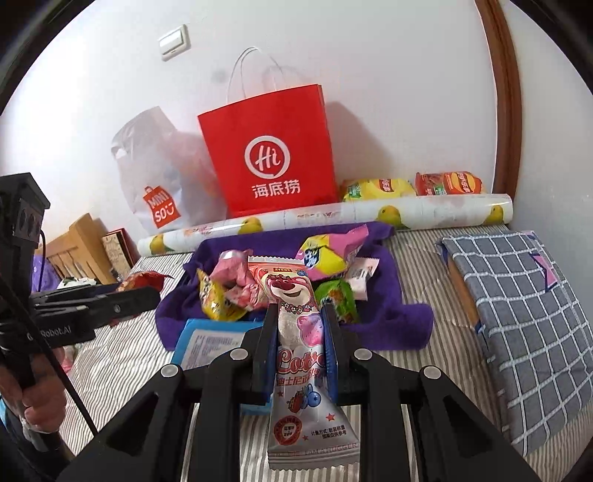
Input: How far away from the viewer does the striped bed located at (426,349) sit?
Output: Approximately 21.9 cm.
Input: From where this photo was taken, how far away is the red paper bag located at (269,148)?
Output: 37.4 cm or so.
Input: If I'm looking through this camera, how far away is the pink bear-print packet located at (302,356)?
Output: 9.3 cm, roughly.
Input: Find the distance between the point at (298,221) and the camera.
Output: 39.8 cm from the camera.
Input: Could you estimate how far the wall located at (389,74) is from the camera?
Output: Approximately 35.8 cm.
